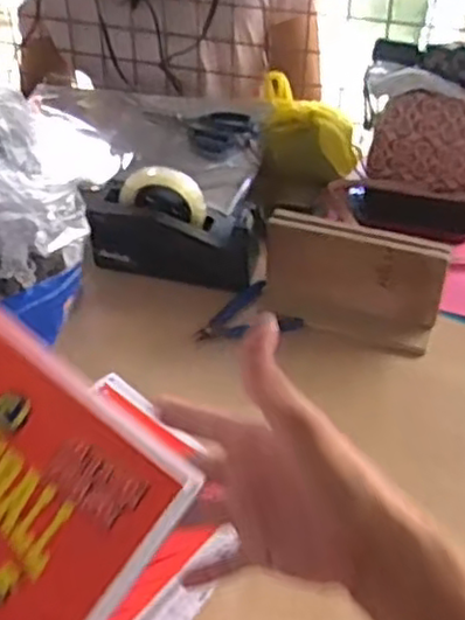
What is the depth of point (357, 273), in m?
0.863
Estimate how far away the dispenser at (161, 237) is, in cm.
95.9
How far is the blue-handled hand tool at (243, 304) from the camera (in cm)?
90.5
